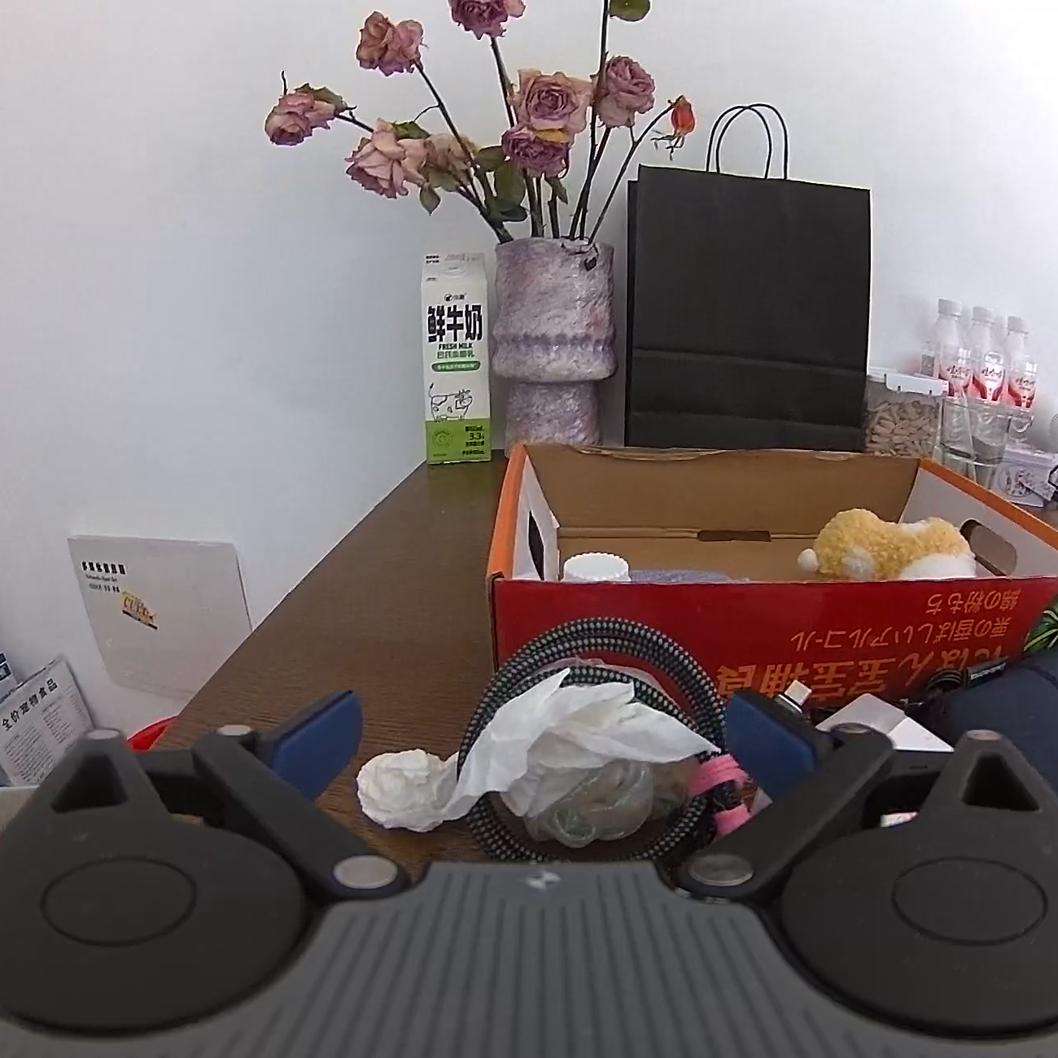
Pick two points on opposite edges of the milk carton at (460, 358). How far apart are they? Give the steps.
Actual size: about 7.1 cm
Endpoints: (422, 359), (488, 358)
Size in the image = sqrt((488 - 422)^2 + (359 - 358)^2) = 66 px
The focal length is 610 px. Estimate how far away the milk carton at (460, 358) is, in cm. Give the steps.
Depth = focal length * actual size / size in the image = 610 * 7.1 / 66 = 65.6 cm
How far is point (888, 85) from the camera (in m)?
0.52
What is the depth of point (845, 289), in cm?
53.3
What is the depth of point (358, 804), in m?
0.21
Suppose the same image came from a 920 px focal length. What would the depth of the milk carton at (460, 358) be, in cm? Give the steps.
Depth = focal length * actual size / size in the image = 920 * 7.1 / 66 = 99.0 cm
